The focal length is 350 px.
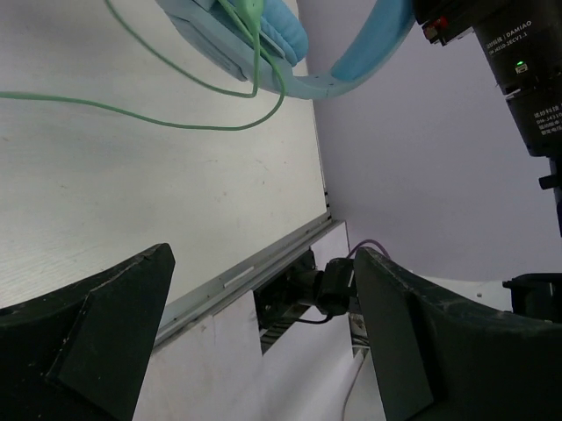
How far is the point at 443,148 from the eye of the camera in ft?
2.310

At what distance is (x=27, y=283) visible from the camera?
28.4 cm

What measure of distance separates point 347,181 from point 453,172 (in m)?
0.226

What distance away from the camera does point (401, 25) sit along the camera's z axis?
27.7cm

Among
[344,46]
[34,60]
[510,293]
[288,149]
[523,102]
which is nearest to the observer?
[523,102]

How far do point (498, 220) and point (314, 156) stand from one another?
1.287ft

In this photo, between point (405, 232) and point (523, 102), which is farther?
point (405, 232)

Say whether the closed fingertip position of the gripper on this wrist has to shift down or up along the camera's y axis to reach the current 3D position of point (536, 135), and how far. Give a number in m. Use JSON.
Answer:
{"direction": "up", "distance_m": 0.072}

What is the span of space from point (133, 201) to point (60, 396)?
32.0cm

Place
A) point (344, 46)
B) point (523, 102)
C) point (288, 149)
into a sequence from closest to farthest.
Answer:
point (523, 102) < point (288, 149) < point (344, 46)

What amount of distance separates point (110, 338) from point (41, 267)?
251 mm

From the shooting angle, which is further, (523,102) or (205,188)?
(205,188)

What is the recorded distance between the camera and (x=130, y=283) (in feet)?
0.357

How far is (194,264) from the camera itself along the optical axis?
17.49 inches

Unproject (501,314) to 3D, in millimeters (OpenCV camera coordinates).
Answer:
(50, 22, 75)

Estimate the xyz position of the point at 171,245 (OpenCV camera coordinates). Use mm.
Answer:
(-123, 38, 413)

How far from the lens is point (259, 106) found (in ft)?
1.894

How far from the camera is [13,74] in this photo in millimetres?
281

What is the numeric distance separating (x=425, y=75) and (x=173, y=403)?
715mm

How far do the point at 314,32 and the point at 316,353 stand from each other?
2.307ft

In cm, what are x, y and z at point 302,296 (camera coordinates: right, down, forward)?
(4.9, 14.4, 59.7)

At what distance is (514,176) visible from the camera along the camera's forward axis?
65.3 cm

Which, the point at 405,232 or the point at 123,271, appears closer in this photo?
the point at 123,271

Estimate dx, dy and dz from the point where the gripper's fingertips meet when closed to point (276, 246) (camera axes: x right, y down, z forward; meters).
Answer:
(0.008, 0.040, 0.459)

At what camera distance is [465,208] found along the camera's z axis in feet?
2.332

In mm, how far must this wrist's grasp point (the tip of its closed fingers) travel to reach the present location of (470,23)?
221

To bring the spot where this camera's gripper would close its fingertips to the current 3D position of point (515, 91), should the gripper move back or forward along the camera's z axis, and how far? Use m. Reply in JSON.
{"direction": "forward", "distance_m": 0.088}
